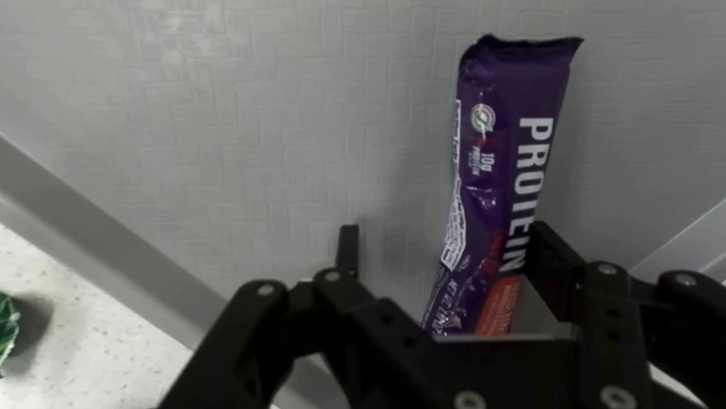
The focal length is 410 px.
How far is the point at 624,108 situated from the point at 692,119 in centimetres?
2.9

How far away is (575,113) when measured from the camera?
0.537 ft

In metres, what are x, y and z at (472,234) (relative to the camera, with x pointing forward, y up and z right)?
(0.155, -0.013, 0.040)

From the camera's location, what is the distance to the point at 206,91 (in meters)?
0.156

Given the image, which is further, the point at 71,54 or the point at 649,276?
the point at 649,276

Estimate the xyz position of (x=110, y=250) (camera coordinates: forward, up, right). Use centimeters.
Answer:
(16.8, -2.0, -10.4)

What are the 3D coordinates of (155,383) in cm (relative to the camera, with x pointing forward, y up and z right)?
(20.9, -9.3, -10.6)

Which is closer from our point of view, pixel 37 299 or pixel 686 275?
pixel 686 275

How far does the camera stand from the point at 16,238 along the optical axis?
0.178 meters

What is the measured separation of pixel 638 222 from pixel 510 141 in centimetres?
9.0

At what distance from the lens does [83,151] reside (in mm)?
163

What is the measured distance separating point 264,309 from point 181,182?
89 millimetres

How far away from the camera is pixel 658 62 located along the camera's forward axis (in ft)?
0.517

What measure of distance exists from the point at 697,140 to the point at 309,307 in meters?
0.170

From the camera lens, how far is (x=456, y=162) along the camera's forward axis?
153 millimetres

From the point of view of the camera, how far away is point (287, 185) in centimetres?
17.1

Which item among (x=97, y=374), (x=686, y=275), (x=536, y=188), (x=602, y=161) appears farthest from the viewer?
(x=97, y=374)

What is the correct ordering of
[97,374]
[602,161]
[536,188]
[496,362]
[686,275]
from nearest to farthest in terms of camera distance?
[496,362] → [686,275] → [536,188] → [602,161] → [97,374]

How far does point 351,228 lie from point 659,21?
13.8 cm

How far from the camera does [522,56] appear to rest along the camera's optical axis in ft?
0.431

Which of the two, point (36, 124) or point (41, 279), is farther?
point (41, 279)

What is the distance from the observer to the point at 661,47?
155mm
